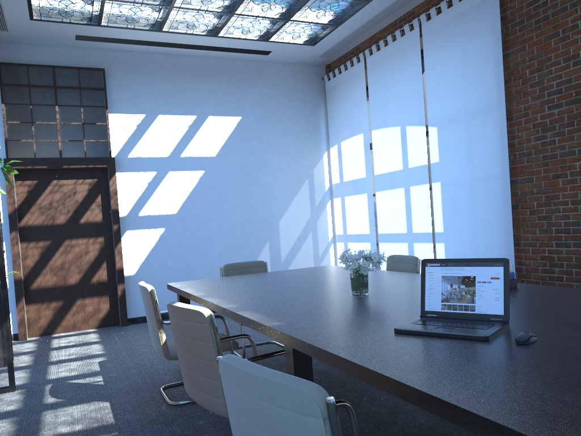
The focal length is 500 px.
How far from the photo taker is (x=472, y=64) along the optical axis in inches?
220

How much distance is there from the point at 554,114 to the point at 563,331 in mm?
3567

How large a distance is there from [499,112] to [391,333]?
404 cm

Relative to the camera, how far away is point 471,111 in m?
5.66

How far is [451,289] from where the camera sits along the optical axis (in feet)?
7.34

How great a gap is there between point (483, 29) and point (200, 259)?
494cm

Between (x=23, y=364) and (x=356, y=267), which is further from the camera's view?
(x=23, y=364)

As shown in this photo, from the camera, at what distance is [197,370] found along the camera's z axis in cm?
258

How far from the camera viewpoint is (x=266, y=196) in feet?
27.1

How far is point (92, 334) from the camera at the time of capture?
6.84 metres

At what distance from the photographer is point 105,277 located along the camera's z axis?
7292 mm

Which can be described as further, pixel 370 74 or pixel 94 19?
pixel 370 74

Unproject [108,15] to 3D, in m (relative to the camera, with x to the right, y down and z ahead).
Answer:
(-2.24, -2.73, 6.17)

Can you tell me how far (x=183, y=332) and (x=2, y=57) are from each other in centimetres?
600

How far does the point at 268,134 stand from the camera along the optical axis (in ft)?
27.2

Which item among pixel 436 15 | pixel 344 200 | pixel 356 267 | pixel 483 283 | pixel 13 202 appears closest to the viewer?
pixel 483 283

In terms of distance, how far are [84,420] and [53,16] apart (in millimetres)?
4926

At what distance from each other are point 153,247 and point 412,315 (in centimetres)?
571

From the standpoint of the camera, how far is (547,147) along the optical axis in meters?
4.90

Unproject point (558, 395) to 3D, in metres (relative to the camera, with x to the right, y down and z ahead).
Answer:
(0.68, 0.40, 1.29)

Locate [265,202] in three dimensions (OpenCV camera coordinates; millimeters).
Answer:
(-414, -576, 8251)

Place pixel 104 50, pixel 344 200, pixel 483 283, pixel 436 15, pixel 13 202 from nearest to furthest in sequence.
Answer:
pixel 483 283 < pixel 436 15 < pixel 13 202 < pixel 104 50 < pixel 344 200

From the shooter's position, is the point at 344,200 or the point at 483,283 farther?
the point at 344,200
